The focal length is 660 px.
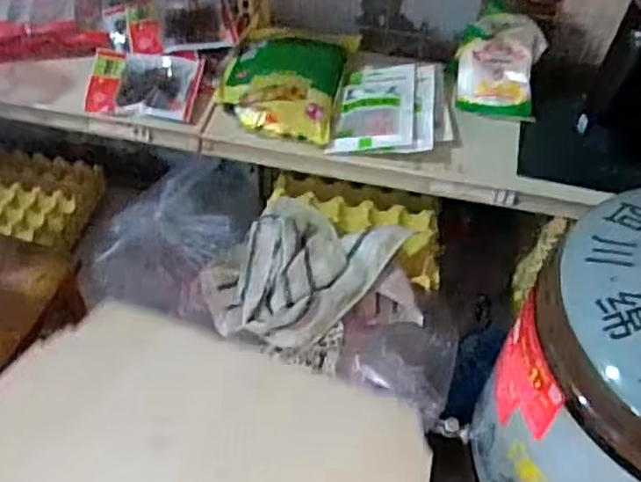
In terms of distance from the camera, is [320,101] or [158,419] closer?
[158,419]

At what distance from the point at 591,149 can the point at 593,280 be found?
413mm

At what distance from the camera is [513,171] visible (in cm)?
101.4

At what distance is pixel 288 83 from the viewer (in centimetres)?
105.9

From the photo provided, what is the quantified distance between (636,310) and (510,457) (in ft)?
0.908

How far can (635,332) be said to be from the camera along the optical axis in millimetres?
635

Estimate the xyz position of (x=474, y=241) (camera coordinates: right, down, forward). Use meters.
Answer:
(0.290, 0.001, 1.248)

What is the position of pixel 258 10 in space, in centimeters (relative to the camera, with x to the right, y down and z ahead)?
(-10.8, -39.9, 115.2)

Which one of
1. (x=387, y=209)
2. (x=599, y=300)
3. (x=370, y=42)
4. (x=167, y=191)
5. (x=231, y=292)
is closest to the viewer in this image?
(x=599, y=300)

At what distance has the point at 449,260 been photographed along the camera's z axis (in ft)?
4.122

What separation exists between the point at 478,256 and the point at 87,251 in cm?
87.9

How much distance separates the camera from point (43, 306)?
1.031 meters

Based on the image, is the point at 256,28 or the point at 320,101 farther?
the point at 256,28

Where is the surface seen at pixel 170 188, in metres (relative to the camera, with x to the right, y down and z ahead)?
(-0.316, -0.110, 1.396)

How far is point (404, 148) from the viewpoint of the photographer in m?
0.995

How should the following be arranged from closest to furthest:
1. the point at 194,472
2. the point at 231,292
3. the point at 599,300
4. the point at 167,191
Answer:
the point at 194,472 → the point at 599,300 → the point at 231,292 → the point at 167,191

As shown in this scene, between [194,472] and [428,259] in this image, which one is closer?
[194,472]

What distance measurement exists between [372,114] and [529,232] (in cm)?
42.9

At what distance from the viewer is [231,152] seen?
1045mm

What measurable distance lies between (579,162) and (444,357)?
0.370m

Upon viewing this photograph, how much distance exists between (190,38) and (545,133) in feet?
1.975

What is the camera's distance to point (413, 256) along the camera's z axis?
1.004 m

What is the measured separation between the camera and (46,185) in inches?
57.85
